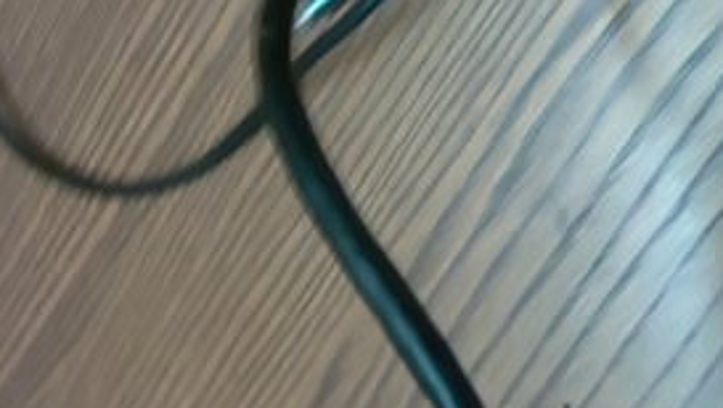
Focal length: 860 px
The range from the camera to pixel (x=676, y=9) is 20.4 centimeters.
From where the picture was taken, pixel (x=128, y=176) is about 30.1 centimeters away.
The real-world distance between pixel (x=380, y=372) and pixel (x=573, y=329) is approximately 6.3 centimeters.
Pixel (x=271, y=364) sits 28.1 centimeters from the camera.
Between pixel (x=573, y=329) and pixel (x=234, y=345), the one more in the foreground is pixel (x=573, y=329).
The picture puts pixel (x=380, y=372) at a depth of 26.1 centimeters.
The distance of pixel (x=676, y=9) from pixel (x=271, y=364) is about 16.3 centimeters.
From the look of it, pixel (x=181, y=210) is 29.2 centimeters from the camera.
